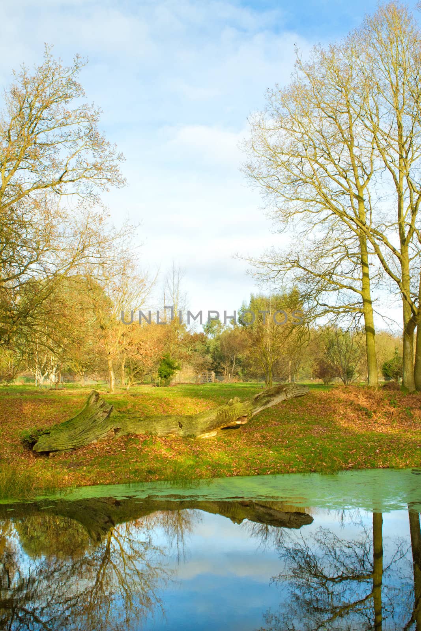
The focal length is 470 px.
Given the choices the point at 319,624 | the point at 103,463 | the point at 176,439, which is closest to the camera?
the point at 319,624

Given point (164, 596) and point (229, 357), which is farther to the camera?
point (229, 357)

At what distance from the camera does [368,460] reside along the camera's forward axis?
1082cm

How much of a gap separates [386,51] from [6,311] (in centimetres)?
1754

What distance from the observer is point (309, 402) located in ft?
59.1

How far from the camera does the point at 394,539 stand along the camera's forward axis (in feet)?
18.3

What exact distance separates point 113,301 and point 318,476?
19963 millimetres

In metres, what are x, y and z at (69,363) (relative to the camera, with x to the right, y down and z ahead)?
(-4.71, 1.60, 15.80)

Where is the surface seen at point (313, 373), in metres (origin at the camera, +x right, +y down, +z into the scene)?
(8.84, 4.98, 40.44)

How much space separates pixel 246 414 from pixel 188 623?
30.9ft

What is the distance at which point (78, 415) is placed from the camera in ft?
39.1

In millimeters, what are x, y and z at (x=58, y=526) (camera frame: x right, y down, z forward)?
(-2009, 2782, 6238)

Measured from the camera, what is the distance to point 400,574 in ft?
14.8

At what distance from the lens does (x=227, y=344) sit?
51.9 m

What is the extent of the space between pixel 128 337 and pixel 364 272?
14.0 meters

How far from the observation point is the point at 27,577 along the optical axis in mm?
4621

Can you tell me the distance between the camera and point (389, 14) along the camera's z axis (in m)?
18.9

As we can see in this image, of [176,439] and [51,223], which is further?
[51,223]

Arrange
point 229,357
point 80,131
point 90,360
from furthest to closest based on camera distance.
point 229,357, point 90,360, point 80,131

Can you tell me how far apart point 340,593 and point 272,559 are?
1.05 m

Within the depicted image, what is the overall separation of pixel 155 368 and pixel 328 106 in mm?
26615

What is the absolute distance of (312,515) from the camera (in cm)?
672

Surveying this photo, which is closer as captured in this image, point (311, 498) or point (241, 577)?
point (241, 577)
